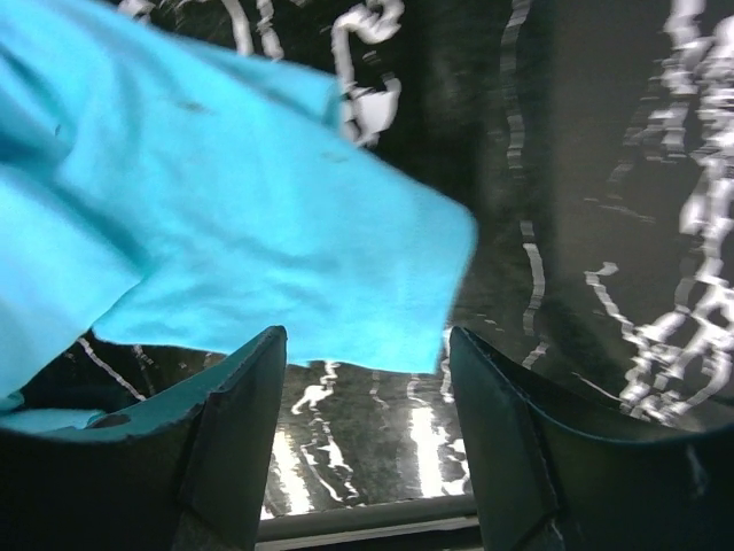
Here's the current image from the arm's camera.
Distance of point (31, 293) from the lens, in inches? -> Point (31, 293) sits about 6.5 inches away.
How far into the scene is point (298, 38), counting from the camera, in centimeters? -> 15.6 centimeters or so.
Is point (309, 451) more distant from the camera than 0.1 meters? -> yes
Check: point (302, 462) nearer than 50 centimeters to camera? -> yes
